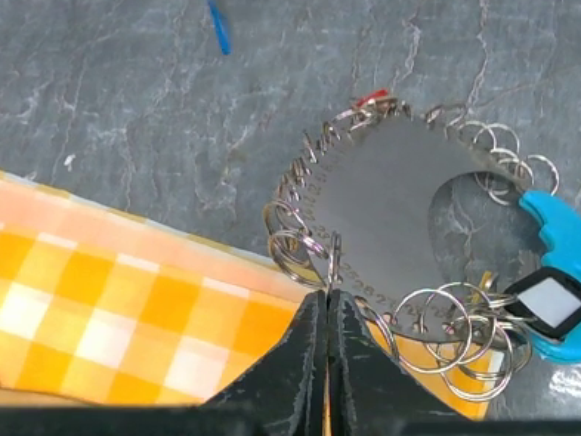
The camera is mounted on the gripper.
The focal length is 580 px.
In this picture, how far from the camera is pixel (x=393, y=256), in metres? 0.264 metres
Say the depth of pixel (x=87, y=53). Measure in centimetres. 38.9 centimetres
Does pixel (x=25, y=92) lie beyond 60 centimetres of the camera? Nope
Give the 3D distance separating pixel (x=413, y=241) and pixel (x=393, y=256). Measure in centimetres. 1.2 centimetres
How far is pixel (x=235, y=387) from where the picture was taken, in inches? 3.5 inches
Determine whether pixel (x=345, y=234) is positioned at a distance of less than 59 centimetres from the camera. Yep
